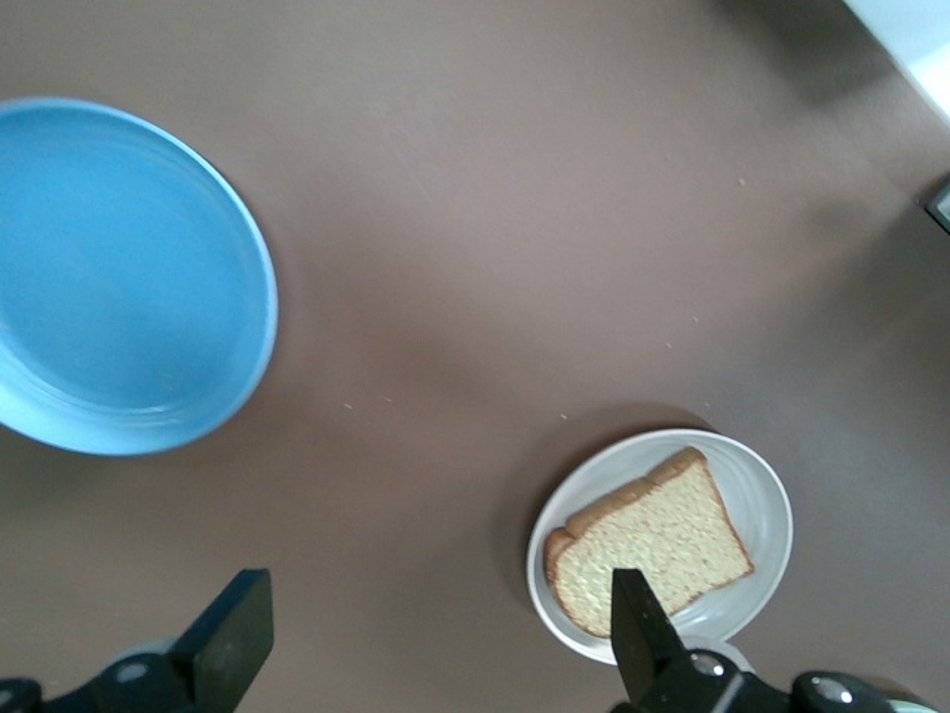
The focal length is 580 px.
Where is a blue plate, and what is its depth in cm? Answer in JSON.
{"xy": [140, 288], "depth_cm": 34.1}
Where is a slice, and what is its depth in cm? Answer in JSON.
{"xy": [664, 526], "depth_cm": 42.5}
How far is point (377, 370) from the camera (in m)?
0.378
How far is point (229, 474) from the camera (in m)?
0.389
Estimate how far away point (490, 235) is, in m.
0.361
